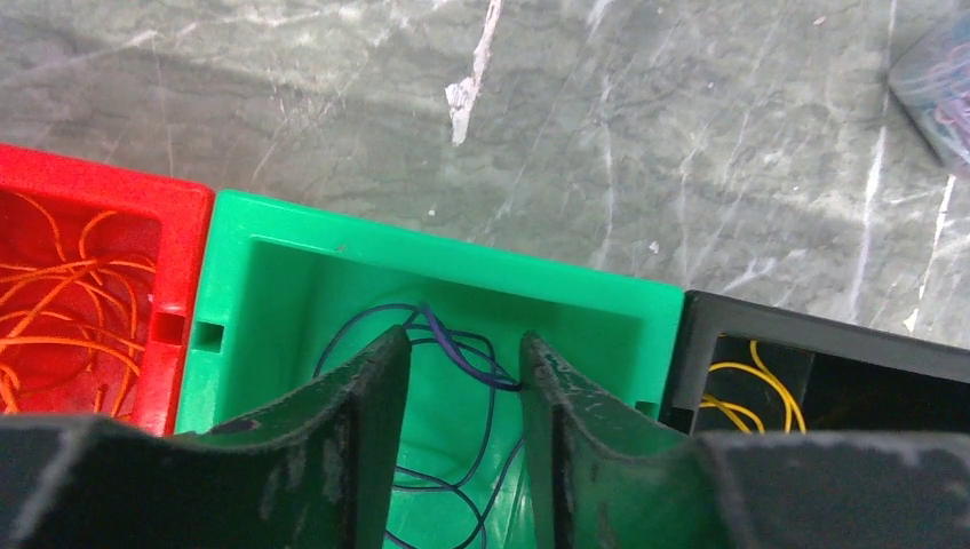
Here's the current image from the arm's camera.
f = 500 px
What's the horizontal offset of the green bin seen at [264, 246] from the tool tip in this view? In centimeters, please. left: 4.8 cm
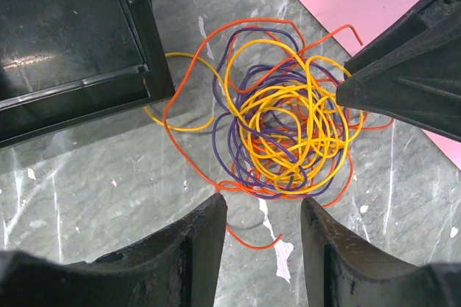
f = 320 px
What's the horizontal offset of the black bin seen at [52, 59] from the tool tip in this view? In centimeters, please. left: 13.7 cm
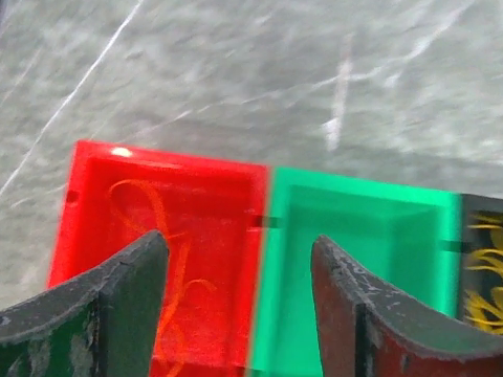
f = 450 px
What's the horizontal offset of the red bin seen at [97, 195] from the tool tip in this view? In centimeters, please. left: 9.8 cm
